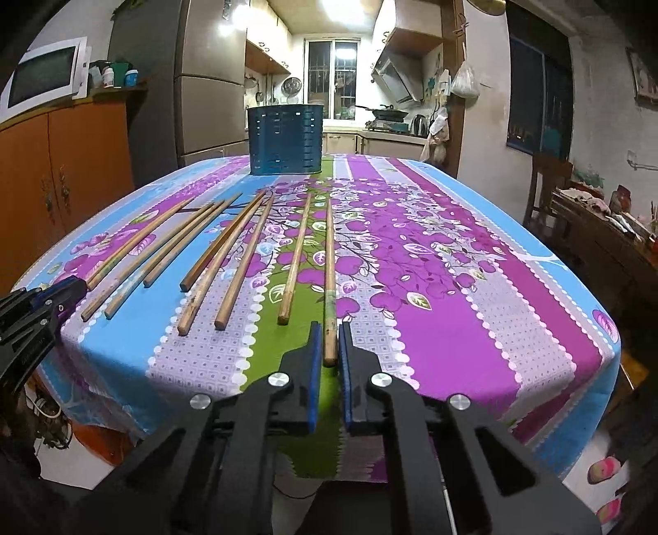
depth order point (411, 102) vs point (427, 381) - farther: point (411, 102)
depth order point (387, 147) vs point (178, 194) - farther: point (387, 147)
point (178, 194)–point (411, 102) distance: 2.509 m
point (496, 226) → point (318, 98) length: 3.754 m
